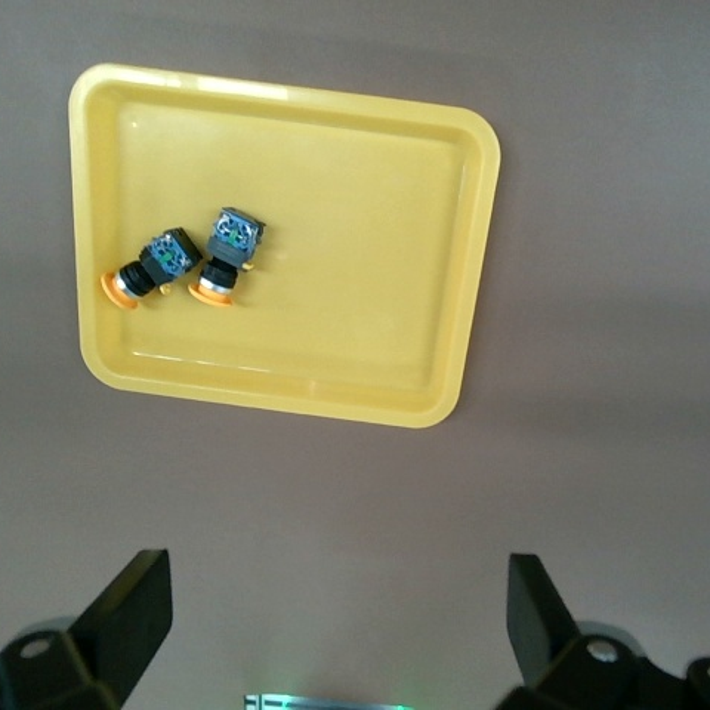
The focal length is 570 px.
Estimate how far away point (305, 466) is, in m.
0.556
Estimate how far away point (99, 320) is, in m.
0.493
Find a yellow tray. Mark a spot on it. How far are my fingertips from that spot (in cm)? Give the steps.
Where the fingertips would meet: at (346, 565), depth: about 16.4 cm
Yellow tray: at (372, 191), depth: about 47.3 cm
Forward = object depth - fingertip depth = 47.3 - 16.4 = 30.9 cm
Right of the fingertips: about 0.1 cm
Down from the fingertips: about -19.7 cm
Distance = sqrt(forward^2 + right^2 + down^2) = sqrt(30.9^2 + 0.1^2 + (-19.7)^2) = 36.6 cm
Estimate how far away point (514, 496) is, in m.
0.555
